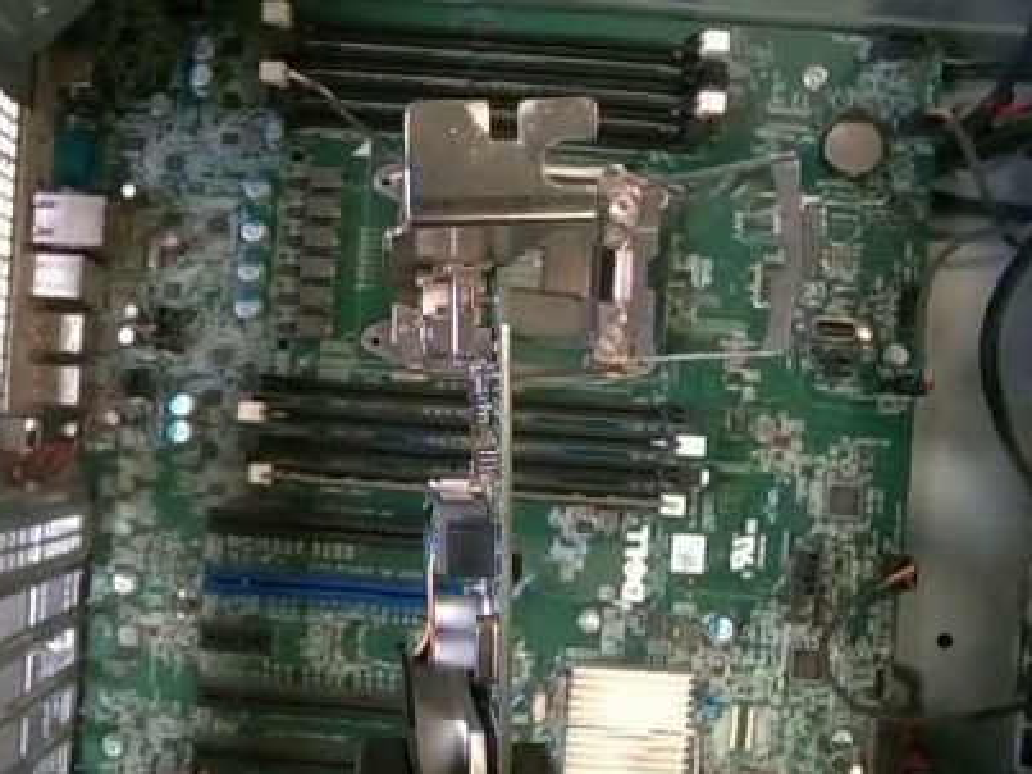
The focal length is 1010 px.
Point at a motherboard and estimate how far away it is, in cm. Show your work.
Location: (708, 488)
Opposite edges: (89, 430), (911, 444)
Span in the image = √((911 - 89)² + (444 - 430)²) = 822 px
Actual span ≈ 28.6 cm
Distance from the camera = focal length · actual span / span in the image = 1010 · 28.6 / 822 = 35.1 cm
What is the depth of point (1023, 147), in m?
0.347
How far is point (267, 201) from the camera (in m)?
0.351
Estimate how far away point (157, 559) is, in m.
0.357
